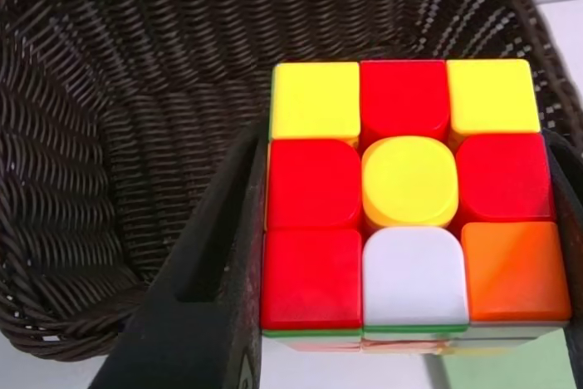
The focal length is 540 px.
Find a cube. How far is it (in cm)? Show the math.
Position in the image: (314, 112)
Edge pixels: (271, 103), (359, 103)
Size in pixels = 359 - 271 = 88 px
Real size ≈ 2.0 cm
Distance = focal length * real size / size in pixels = 540 * 2.0 / 88 = 12.3 cm
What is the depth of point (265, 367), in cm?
31.1
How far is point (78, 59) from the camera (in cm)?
31.7
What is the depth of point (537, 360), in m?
0.331
